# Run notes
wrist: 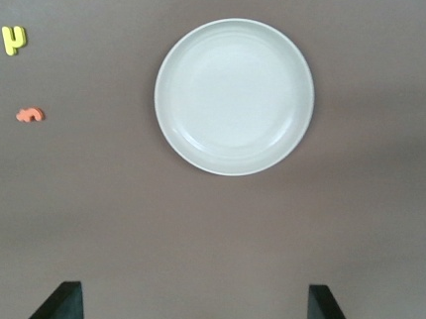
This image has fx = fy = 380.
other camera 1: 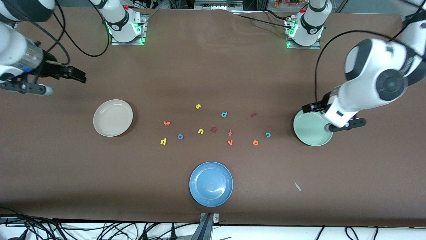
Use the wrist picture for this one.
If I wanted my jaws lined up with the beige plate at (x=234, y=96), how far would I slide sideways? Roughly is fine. That's 1 inch to the right.
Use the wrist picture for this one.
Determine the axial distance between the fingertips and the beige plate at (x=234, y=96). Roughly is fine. Approx. 14 inches.
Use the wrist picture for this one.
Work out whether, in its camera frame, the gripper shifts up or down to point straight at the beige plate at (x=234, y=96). Camera frame says up.
